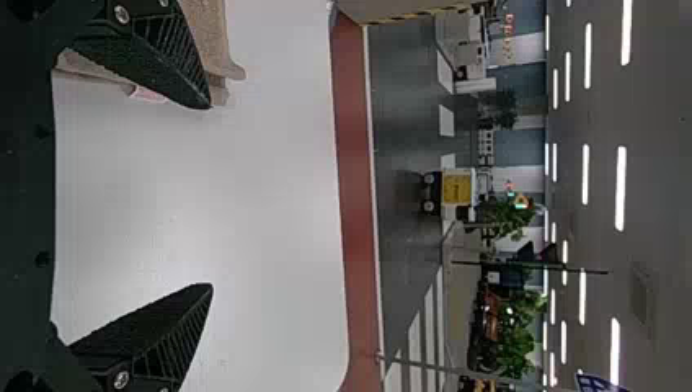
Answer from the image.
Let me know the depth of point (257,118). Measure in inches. 14.3 in
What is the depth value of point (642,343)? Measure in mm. 4494 mm
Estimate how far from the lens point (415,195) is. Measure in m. 4.604 m
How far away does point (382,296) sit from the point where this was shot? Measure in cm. 336.6 cm
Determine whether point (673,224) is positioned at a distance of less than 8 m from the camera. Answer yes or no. Yes
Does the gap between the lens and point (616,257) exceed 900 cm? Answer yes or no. No
